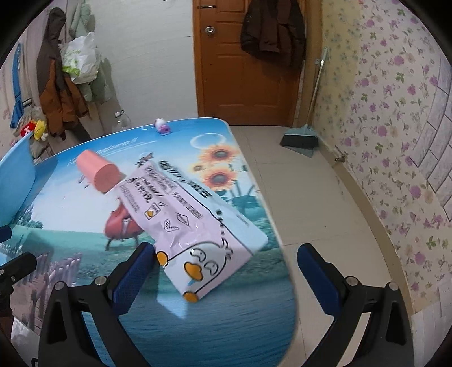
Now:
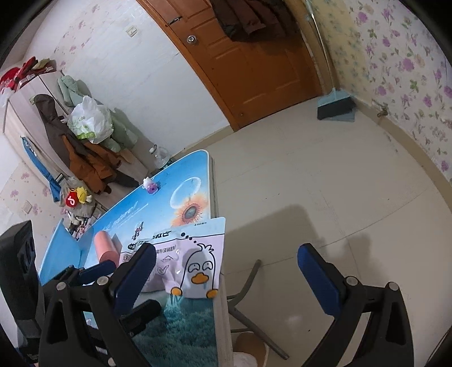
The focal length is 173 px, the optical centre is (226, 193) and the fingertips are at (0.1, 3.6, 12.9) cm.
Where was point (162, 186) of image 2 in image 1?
[174, 132]
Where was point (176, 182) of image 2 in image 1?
[193, 132]
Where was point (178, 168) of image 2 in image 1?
[193, 124]
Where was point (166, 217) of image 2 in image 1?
[191, 152]
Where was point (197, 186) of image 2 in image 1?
[222, 139]
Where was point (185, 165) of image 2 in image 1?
[201, 123]
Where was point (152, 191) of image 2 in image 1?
[164, 132]
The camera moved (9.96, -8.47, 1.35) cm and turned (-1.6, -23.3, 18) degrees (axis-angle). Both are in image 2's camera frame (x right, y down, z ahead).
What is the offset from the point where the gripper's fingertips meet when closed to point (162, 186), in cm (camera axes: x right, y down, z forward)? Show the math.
Same point in image 1: (174, 132)
Lens distortion: small
With the camera's turn undone = (174, 132) rotated by (1.6, 23.3, -18) degrees = (228, 138)
Disparity in x = 228 - 162 = 66 px
Pixels from centre = 228 - 226 = 2 px
Depth = (focal length * move right - pixels from centre * move ahead) / disparity = (173 * 9.96 - 2 * 1.35) / 66 = (1723.08 - 2.7) / 66 = 1720.38 / 66 = 26.1 cm
Right of the camera ≈ -10.1 cm
Down from the camera ≈ -1.1 cm
From the fingertips = (right, down, depth) - fingertips = (-10.1, -1.1, 26.1) - (0.1, 3.6, 12.9) = (-10.2, -4.7, 13.2) cm
Between the fingers? no
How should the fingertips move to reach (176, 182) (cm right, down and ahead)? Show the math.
Same point in image 1: (193, 132)
Lens distortion: small
With the camera's turn undone = (193, 132) rotated by (1.6, 23.3, -18) degrees = (245, 130)
Disparity in x = 245 - 176 = 69 px
Pixels from centre = 245 - 226 = 19 px
Depth = (focal length * move right - pixels from centre * move ahead) / disparity = (173 * 9.96 - 19 * 1.35) / 69 = (1723.08 - 25.65) / 69 = 1697.43 / 69 = 24.6 cm
Right of the camera ≈ -7.3 cm
Down from the camera ≈ -1.7 cm
From the fingertips = (right, down, depth) - fingertips = (-7.3, -1.7, 24.6) - (0.1, 3.6, 12.9) = (-7.4, -5.3, 11.7) cm
Between the fingers? no
